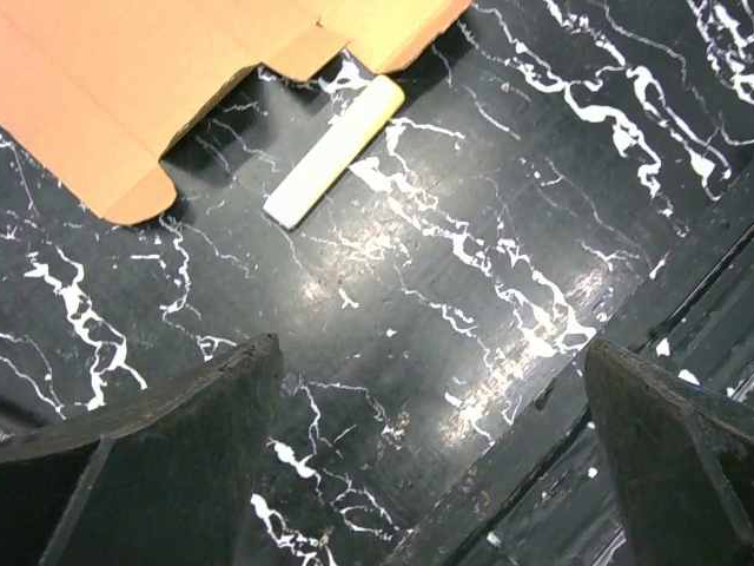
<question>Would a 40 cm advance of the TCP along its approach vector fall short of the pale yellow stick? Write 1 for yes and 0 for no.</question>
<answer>0</answer>
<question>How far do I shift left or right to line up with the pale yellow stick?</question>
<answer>left by 4.9 cm</answer>
